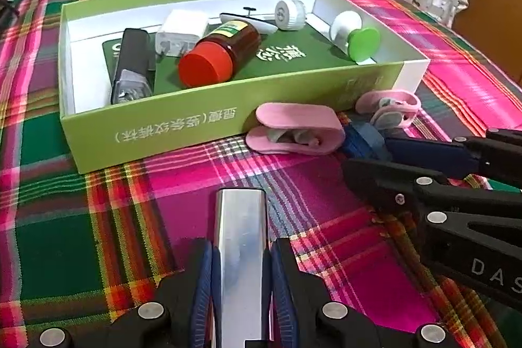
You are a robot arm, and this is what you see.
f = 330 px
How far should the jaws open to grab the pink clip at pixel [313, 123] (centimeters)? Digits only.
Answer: 2.5
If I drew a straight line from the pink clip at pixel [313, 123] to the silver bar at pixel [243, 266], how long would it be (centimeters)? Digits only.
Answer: 7.9
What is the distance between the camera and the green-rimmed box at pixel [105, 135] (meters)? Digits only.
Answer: 0.132
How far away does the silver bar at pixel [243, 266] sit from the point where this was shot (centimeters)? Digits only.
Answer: 11.4
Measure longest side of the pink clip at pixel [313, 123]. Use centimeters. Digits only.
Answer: 4.6
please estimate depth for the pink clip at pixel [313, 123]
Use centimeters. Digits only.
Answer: 15.5
